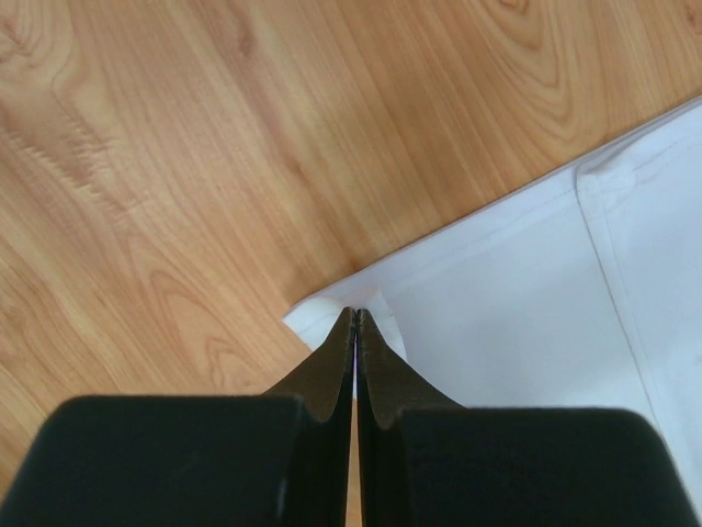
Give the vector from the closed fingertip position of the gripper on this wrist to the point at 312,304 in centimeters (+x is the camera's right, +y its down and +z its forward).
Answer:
(-2.2, -0.2, 6.2)

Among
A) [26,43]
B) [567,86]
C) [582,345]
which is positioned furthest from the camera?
[582,345]

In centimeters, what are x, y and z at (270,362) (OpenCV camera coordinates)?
(-4.6, 5.0, 22.2)

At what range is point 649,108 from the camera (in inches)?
8.17

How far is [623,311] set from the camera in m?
0.234

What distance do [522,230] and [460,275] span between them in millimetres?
38

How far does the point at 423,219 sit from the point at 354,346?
11.1 centimetres

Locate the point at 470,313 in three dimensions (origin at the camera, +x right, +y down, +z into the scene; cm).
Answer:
(5.9, 2.5, 22.5)

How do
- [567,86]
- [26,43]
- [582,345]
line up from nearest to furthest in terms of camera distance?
[26,43] < [567,86] < [582,345]

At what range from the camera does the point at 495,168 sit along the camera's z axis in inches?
8.16

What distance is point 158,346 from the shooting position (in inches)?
8.43

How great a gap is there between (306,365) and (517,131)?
16.3 centimetres

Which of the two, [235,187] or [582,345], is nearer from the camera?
[235,187]

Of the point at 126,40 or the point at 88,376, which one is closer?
the point at 126,40

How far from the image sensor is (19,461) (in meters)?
0.223

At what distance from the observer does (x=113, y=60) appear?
17.8 cm

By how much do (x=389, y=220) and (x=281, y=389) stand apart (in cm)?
13.7

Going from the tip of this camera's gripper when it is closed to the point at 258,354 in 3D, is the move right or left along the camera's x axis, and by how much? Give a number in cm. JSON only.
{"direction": "left", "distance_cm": 5.0}

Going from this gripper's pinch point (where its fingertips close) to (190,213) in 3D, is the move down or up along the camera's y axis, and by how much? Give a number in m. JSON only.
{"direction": "up", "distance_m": 0.045}

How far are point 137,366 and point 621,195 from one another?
0.259m

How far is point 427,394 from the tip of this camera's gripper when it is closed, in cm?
6.8

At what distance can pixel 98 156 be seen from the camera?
7.40 inches

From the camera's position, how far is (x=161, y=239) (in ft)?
0.657

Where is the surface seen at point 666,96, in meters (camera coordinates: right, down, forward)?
(0.150, -0.083, 0.207)

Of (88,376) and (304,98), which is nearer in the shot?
(304,98)

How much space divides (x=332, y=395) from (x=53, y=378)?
203 mm

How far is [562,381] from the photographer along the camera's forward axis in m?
0.242
